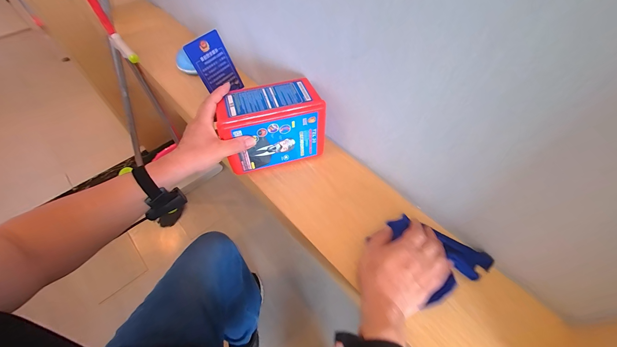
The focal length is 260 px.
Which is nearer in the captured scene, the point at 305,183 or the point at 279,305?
the point at 305,183

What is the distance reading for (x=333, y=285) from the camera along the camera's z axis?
1.02m

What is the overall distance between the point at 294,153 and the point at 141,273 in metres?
1.00

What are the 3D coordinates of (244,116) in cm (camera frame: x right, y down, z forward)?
(-11.1, -10.0, 45.9)

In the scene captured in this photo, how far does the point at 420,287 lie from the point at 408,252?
0.05 m

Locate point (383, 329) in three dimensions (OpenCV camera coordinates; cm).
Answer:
(9.1, 19.1, 32.0)

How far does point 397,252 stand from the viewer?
38.9 centimetres

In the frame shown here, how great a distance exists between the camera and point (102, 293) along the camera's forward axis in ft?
3.40

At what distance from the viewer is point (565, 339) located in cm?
37.5

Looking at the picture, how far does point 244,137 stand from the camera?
1.525ft

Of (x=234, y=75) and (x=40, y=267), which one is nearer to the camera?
(x=40, y=267)

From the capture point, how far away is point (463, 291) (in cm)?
43.0

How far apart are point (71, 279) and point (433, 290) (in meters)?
1.29

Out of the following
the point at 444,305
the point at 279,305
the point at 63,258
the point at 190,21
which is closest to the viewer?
the point at 63,258

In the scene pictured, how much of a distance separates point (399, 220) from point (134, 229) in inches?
47.33

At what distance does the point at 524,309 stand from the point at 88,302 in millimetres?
1351

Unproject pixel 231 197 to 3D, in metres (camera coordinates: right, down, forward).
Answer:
(-0.388, 0.118, 1.316)

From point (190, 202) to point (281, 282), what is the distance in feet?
2.02

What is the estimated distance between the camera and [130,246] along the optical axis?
3.793 feet

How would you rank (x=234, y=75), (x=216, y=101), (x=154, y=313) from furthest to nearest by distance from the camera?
(x=234, y=75), (x=154, y=313), (x=216, y=101)

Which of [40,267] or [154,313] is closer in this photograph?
[40,267]

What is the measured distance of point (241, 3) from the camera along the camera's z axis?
1.17m

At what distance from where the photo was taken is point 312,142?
1.764 feet
